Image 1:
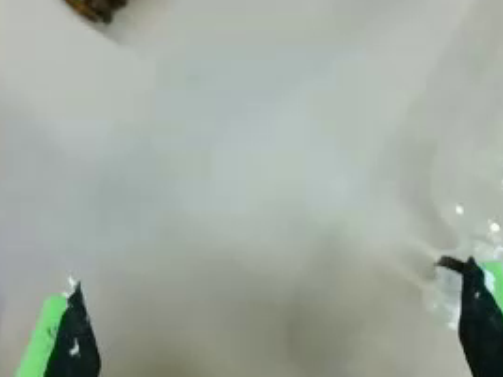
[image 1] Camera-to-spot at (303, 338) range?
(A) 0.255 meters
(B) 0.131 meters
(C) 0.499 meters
A
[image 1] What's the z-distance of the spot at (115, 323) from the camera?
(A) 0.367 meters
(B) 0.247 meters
B
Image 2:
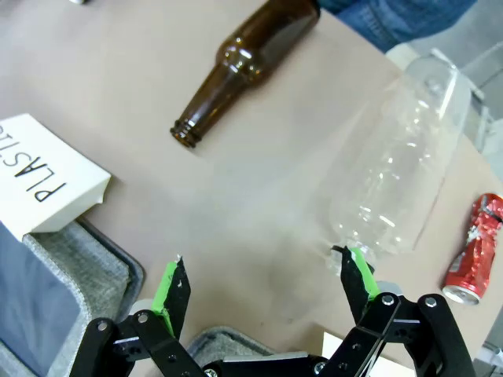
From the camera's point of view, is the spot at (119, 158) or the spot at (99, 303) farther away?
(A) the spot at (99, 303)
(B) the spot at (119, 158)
B
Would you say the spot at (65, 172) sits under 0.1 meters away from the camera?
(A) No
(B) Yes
A
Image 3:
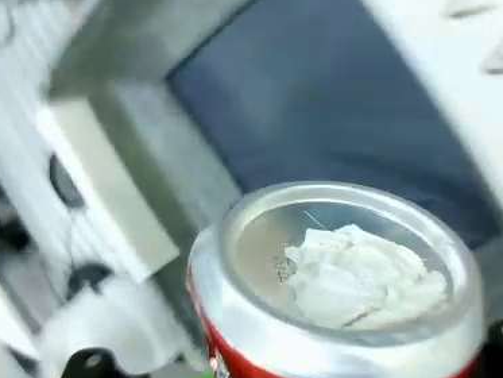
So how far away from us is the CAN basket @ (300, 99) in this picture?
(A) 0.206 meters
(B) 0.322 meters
B
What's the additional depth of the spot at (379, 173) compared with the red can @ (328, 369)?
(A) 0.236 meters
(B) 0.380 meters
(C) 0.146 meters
A
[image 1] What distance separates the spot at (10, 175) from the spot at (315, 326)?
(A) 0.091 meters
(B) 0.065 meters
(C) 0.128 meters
C
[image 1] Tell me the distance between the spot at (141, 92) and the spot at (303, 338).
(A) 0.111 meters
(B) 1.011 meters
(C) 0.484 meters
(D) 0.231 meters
A
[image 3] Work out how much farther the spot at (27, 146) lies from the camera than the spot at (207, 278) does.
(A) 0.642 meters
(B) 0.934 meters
A
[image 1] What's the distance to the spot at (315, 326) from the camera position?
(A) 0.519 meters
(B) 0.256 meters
B
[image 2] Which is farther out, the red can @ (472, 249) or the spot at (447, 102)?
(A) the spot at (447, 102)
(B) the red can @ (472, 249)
A
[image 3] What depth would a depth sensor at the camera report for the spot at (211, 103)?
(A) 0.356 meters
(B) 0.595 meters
A
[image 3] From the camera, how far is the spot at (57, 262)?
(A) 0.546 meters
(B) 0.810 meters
B
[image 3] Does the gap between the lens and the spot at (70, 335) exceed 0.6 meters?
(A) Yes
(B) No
B
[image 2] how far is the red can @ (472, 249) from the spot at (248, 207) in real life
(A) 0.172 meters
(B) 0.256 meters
B
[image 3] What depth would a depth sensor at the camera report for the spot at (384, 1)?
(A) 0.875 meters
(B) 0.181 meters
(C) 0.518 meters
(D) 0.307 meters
B
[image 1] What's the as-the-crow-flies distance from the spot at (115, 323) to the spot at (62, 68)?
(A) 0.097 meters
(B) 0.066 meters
A
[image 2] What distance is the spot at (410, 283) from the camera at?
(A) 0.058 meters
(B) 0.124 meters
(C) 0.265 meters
C
